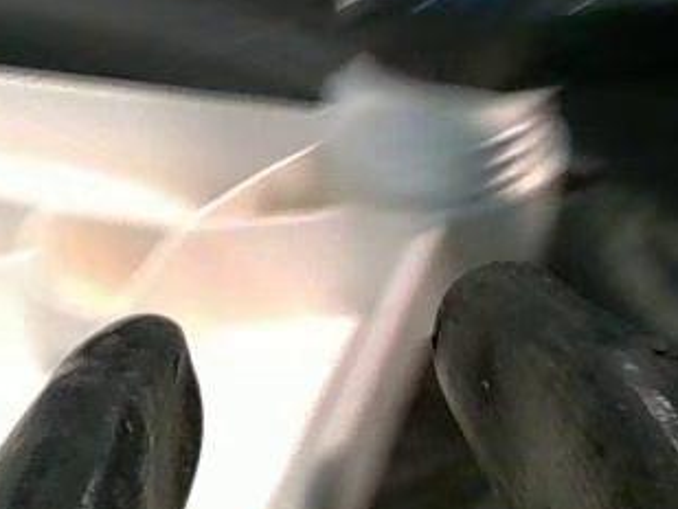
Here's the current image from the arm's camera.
(1) Say how far pixel column 277, row 233 is from pixel column 321, row 161. Use m. Roughly is fine.
Solution: 0.02
(2) Guess how far pixel column 321, row 161 is from the lens. Use m. Roughly is fine.
Solution: 0.20
(3) In this picture, how far from the camera is pixel column 646, row 378 in m? Roughly is fine.
Solution: 0.07
(4) Identify the one closer to the camera: pixel column 571, row 417 or pixel column 431, row 202.
Solution: pixel column 571, row 417
